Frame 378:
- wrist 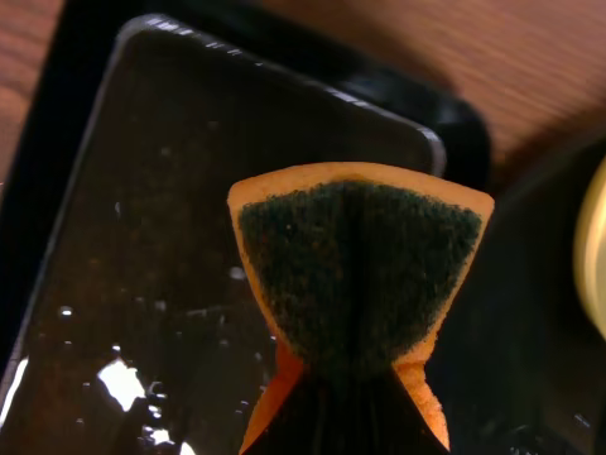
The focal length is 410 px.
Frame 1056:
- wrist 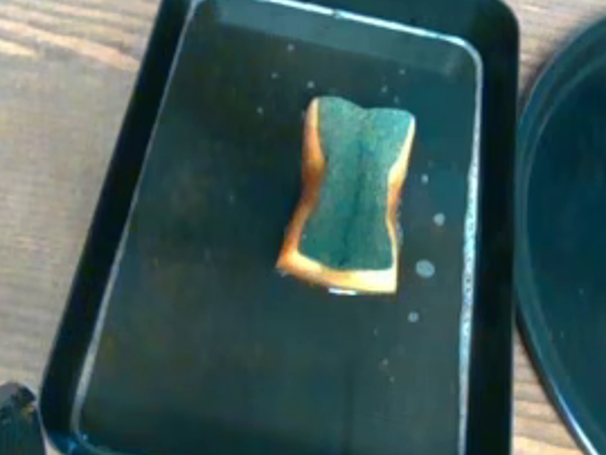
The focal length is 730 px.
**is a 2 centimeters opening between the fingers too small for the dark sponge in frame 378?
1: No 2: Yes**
2

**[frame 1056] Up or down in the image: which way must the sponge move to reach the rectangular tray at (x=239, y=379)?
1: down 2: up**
1

